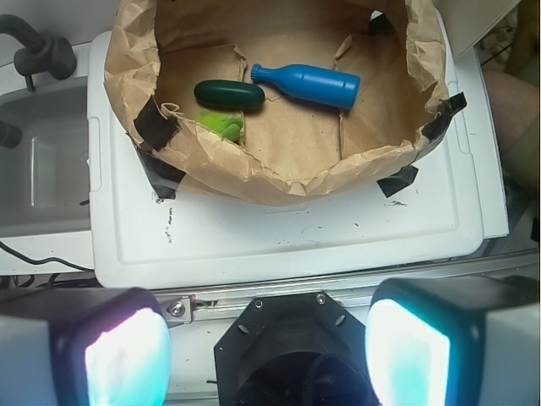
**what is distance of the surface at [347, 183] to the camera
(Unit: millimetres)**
The depth is 170 millimetres.

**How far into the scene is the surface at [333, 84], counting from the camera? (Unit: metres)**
About 0.26 metres.

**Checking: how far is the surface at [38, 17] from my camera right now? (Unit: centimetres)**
The surface at [38, 17] sits about 28 centimetres away.

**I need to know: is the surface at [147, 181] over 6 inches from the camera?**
yes

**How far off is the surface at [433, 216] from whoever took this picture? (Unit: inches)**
Roughly 11 inches from the viewpoint.

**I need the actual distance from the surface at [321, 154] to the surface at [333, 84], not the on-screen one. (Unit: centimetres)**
Looks like 7 centimetres.

